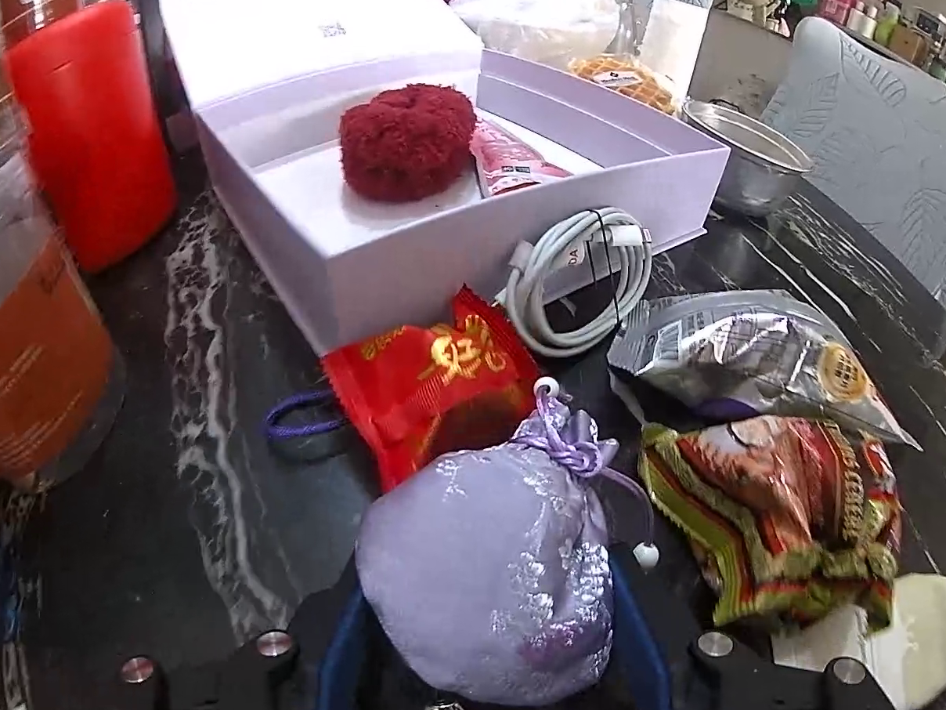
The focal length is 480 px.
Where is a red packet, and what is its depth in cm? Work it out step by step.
Position in the image: (437, 380)
Opposite edges: (352, 426), (523, 345)
Size in pixels = √((523 − 352)² + (426 − 345)²) = 189 px
Actual size ≈ 5.6 cm
Distance from the camera = focal length × actual size / size in pixels = 480 × 5.6 / 189 = 14.2 cm
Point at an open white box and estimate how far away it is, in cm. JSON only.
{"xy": [413, 262], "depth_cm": 13.7}
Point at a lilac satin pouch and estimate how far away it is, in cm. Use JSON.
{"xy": [500, 585], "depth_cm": 9.2}
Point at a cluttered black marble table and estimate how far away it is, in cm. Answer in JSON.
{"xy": [194, 523], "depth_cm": 13.2}
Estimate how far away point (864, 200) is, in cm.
44.6
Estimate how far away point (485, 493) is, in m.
0.101
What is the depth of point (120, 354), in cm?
16.8
